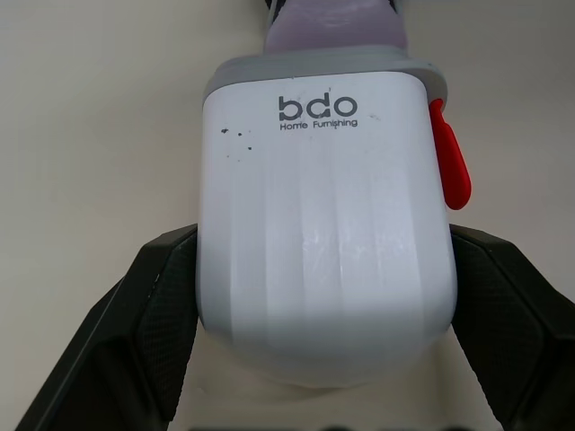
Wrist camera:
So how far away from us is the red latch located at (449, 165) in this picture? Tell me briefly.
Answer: Around 9.7 cm.
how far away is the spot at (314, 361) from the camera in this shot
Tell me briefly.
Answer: 6.9 cm or so.
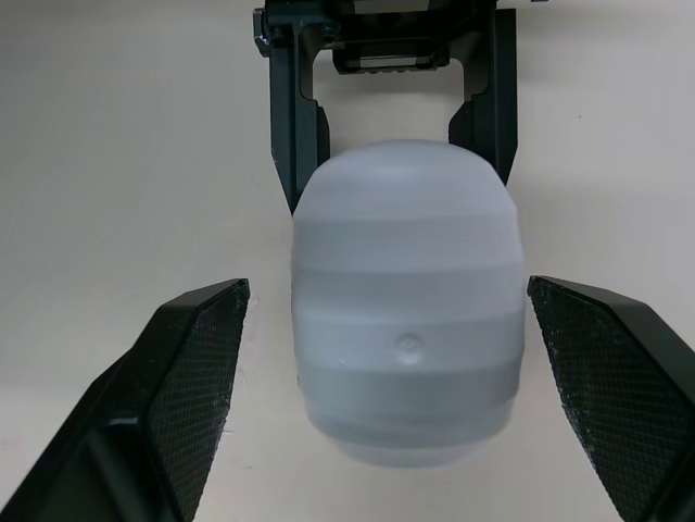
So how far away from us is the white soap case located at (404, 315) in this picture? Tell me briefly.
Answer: Around 8.5 cm.
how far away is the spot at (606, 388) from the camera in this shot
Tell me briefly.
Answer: 7.1 cm or so.
